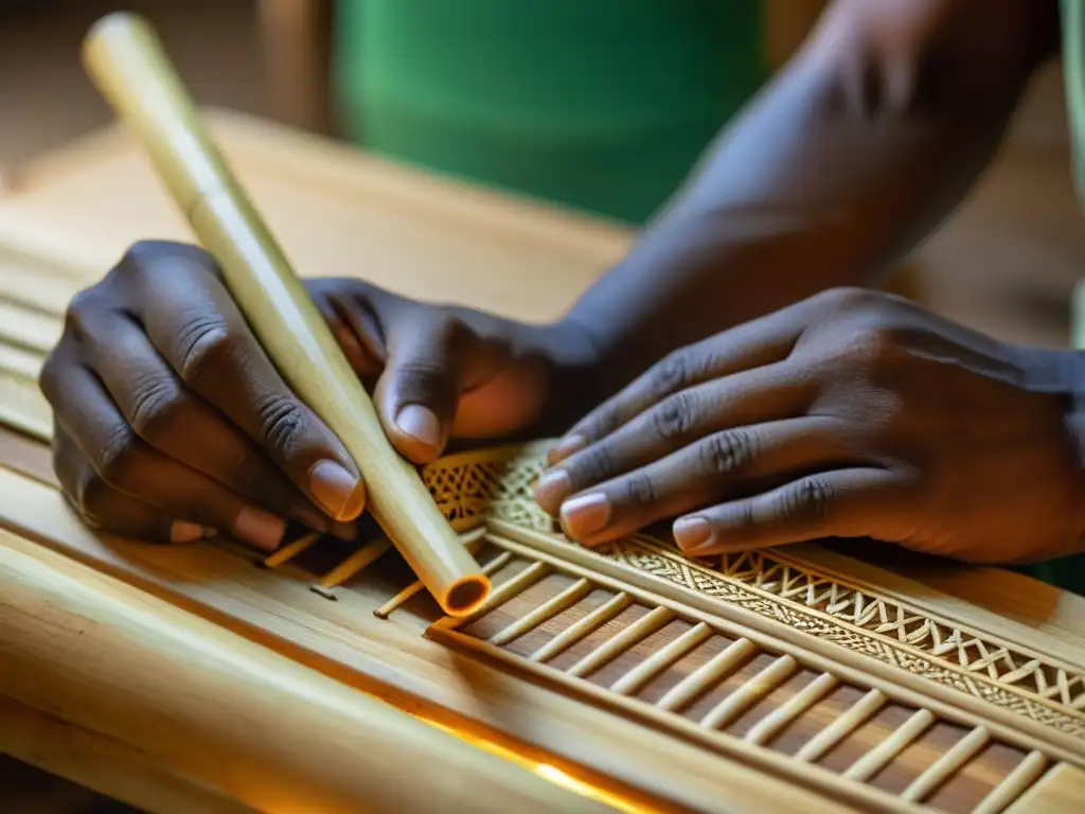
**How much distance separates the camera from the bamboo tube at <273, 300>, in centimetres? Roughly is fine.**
60 centimetres

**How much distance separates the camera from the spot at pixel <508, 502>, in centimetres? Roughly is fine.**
60 centimetres

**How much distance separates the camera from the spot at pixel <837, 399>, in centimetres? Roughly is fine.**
59 centimetres

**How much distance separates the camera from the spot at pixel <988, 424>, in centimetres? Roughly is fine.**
59 centimetres

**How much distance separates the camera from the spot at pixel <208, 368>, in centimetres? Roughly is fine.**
58 centimetres

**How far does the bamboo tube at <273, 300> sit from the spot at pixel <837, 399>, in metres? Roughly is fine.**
0.17 metres

